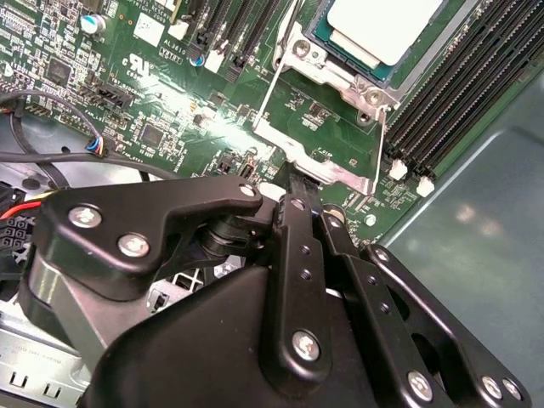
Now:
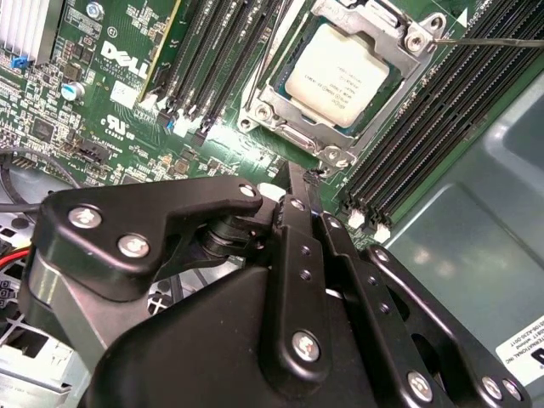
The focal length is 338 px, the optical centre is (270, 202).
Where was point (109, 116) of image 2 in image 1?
[131, 56]
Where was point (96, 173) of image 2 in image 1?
[115, 123]
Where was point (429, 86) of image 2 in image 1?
[485, 16]
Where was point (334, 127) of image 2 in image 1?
[378, 65]
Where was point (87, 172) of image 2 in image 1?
[105, 122]
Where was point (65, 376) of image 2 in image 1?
hidden
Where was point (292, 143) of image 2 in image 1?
[330, 87]
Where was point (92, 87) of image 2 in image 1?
[113, 21]
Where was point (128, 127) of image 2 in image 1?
[152, 69]
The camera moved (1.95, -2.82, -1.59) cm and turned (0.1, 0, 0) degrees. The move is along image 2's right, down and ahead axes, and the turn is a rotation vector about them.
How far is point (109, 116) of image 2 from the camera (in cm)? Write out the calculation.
Match in image 1: (131, 56)
Lens distortion: small
With the camera's turn undone = (131, 56) rotated by (-0.1, 0, 0) degrees = (131, 57)
Parallax in y = 57 - 116 = -59 px
Pixels from centre = 57 - 202 = -145 px
Depth = (focal length * move down - pixels from centre * move ahead) / parallax = (338 * (-2.82) - (-145) * (-1.59)) / (-59) = (-953.16 - 230.55) / (-59) = -1183.71 / (-59) = 20.1 cm
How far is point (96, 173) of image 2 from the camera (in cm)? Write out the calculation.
Match in image 1: (115, 123)
Lens distortion: small
With the camera's turn undone = (115, 123) rotated by (-0.1, 0, 0) degrees = (115, 124)
Parallax in y = 124 - 173 = -49 px
Pixels from centre = 124 - 202 = -78 px
Depth = (focal length * move down - pixels from centre * move ahead) / parallax = (338 * (-2.82) - (-78) * (-1.59)) / (-49) = (-953.16 - 124.02) / (-49) = -1077.18 / (-49) = 22.0 cm
